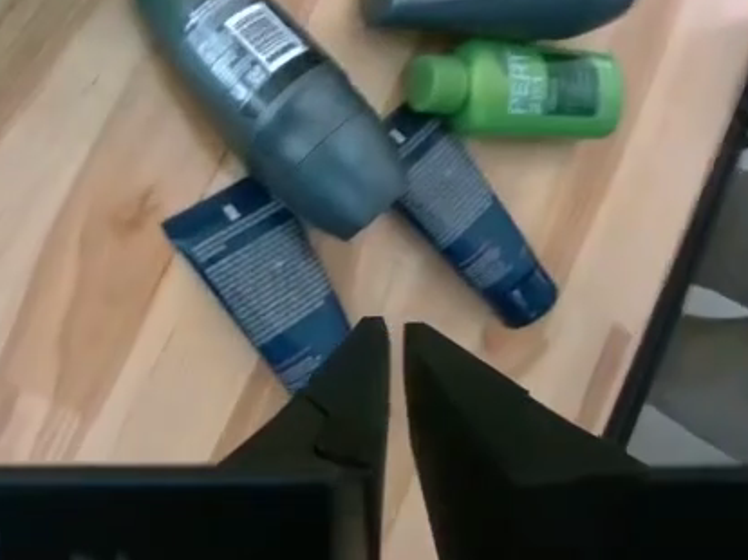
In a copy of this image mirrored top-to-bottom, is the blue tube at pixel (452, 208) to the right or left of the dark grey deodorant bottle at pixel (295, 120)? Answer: right
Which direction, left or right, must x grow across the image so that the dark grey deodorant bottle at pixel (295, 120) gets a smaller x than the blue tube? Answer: right
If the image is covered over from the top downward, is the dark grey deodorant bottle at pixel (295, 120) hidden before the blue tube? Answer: yes
